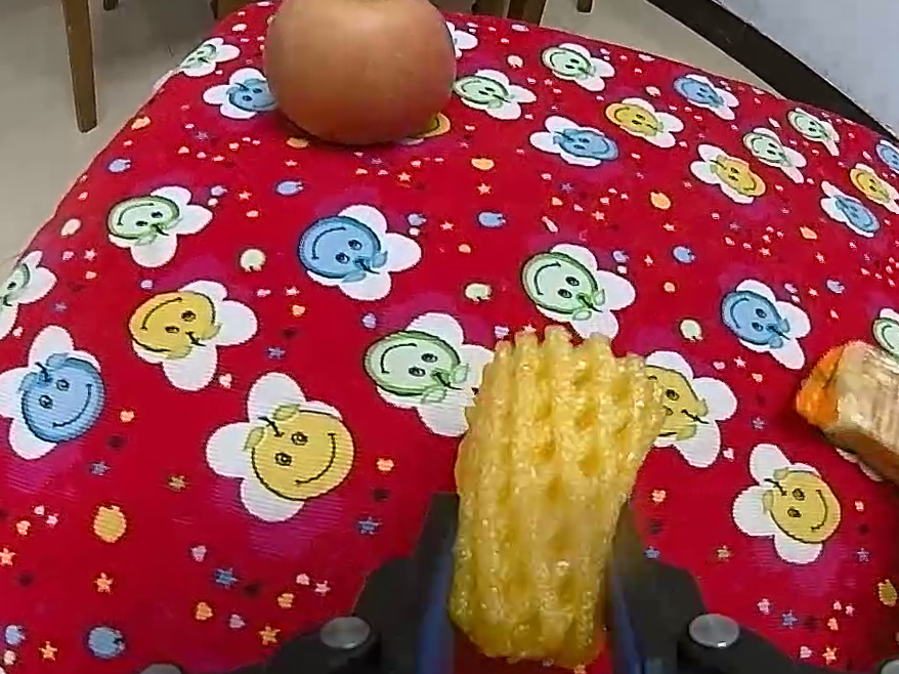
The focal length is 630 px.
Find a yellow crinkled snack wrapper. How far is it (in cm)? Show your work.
Position in the image: (565, 420)
Opposite edges: (456, 471), (618, 516)
Size in pixels = sqrt((618 - 456)**2 + (516 - 471)**2) = 168 px
Physical size ~ 2.9 cm
Depth = focal length * physical size / size in pixels = 630 * 2.9 / 168 = 10.9 cm
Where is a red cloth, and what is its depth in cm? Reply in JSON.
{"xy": [93, 517], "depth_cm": 12.4}
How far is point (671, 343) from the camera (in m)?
0.202
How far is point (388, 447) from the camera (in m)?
0.158
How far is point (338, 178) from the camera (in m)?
0.214
